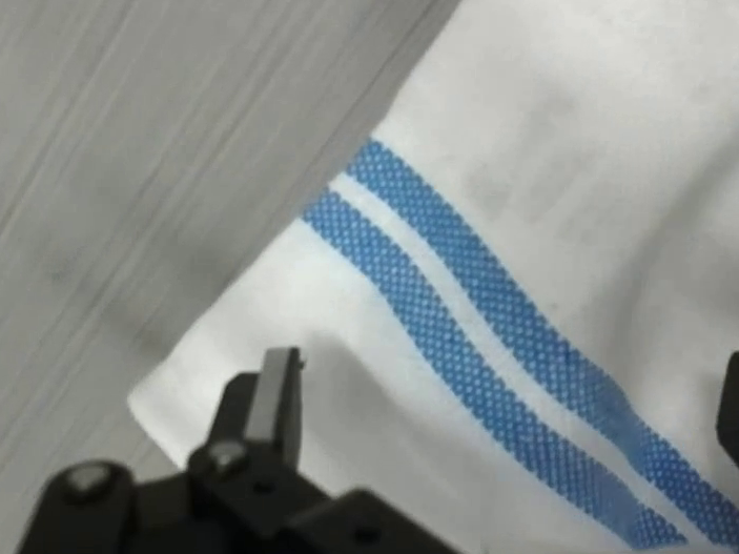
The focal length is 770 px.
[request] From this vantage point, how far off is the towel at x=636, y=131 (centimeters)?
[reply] 15.2 cm
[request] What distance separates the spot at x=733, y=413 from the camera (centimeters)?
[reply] 15.6 cm
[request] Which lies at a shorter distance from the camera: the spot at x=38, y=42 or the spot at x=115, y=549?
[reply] the spot at x=115, y=549
